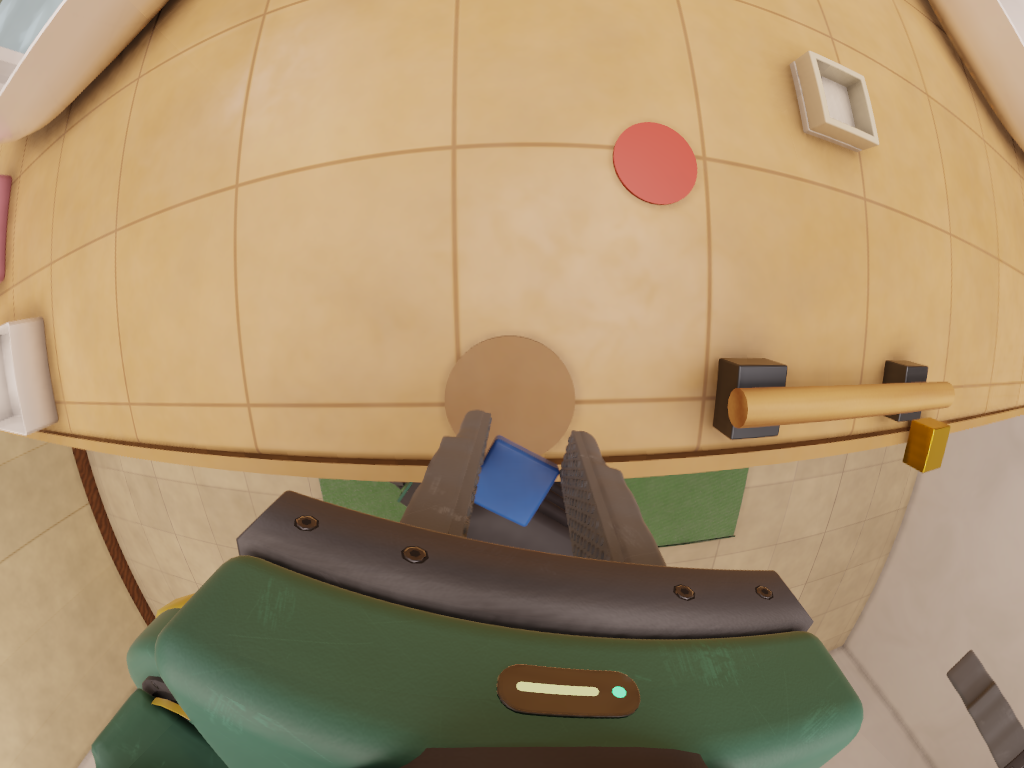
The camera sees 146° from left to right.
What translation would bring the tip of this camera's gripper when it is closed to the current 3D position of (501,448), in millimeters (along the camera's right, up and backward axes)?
(-11, -1, 4)

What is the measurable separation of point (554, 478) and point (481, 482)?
0.034 metres

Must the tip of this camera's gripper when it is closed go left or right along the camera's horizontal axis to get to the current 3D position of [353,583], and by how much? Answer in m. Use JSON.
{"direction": "left", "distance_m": 0.031}

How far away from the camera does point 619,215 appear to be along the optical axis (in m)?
0.277

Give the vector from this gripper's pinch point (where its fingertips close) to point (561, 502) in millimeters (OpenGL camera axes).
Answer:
(53, -116, -288)

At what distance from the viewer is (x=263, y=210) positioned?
27.4cm

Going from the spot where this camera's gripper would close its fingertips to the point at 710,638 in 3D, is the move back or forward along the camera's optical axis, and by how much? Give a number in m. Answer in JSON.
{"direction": "back", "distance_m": 0.129}

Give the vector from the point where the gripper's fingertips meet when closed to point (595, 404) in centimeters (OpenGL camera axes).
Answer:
(5.9, 1.2, -12.7)

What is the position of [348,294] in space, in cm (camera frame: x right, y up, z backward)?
(-12.8, 7.0, -29.1)

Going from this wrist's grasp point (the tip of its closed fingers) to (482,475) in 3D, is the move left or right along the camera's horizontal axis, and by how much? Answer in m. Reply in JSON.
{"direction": "left", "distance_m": 0.020}

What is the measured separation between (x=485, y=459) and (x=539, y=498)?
0.032m

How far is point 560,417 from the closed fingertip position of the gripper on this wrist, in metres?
0.127

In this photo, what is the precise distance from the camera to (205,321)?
0.294 metres

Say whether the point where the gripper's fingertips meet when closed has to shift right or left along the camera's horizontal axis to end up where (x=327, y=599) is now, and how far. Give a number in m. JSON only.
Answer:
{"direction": "left", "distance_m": 0.033}

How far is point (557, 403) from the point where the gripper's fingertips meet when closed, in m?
0.125

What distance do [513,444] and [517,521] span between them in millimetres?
38

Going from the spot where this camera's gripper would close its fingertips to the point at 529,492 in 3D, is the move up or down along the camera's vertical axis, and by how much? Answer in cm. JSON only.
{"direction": "down", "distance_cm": 2.2}

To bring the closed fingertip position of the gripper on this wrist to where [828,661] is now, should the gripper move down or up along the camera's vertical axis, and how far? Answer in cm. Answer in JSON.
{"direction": "down", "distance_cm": 2.1}

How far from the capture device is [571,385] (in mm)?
302

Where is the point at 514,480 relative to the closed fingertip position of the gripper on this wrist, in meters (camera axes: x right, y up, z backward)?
(-0.005, -0.016, 0.002)
